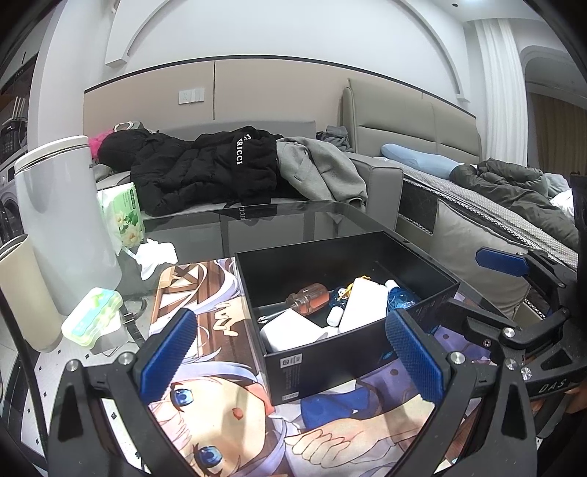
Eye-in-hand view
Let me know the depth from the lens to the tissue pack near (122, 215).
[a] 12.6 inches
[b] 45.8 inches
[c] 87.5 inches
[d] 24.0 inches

[a] 12.6 inches

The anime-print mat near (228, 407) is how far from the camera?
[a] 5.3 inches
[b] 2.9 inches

[a] 5.3 inches

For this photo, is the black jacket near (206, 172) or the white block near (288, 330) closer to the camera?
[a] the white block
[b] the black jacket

[a] the white block

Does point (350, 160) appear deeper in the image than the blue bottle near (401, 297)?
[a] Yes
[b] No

[a] Yes

